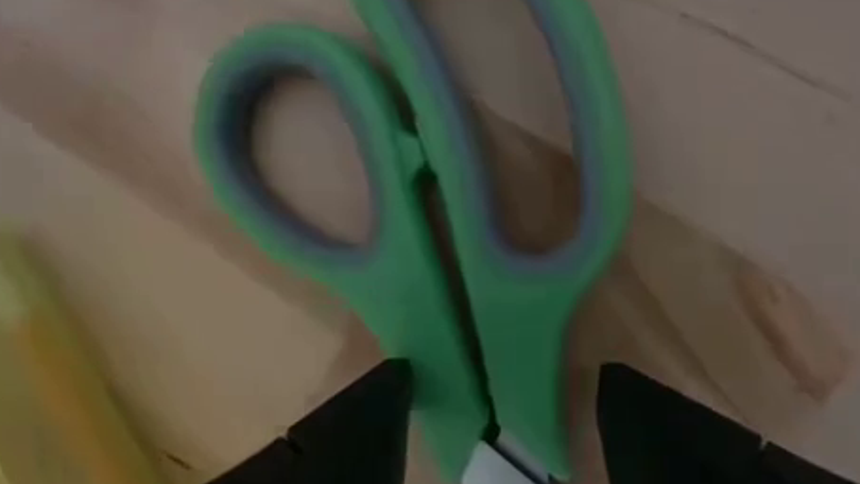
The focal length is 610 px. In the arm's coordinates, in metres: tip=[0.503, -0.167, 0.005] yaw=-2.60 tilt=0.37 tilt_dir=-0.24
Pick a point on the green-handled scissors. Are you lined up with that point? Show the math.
Green-handled scissors: at (386, 275)
Going straight down, the gripper lands at: (517, 395)
Error right in the image ~ -0.022 m
Error up in the image ~ 0.021 m
Image right, in the arm's axes = (cos(yaw), sin(yaw)) = (cos(-2.60), sin(-2.60)) = (-0.857, -0.516)
Image up, in the arm's axes = (-sin(yaw), cos(yaw)) = (0.516, -0.857)
Move = error right * image right + error up * image up = -0.022 * (-0.857, -0.516) + 0.021 * (0.516, -0.857) = (0.030, -0.007) m
New position = tip + move = (0.503, -0.167) + (0.030, -0.007) = (0.533, -0.174) m
Distance to move = sqrt(0.030**2 + (-0.007)**2) = 0.031 m
Lined up (within 0.02 m)? 0.031 >= 0.02, so no
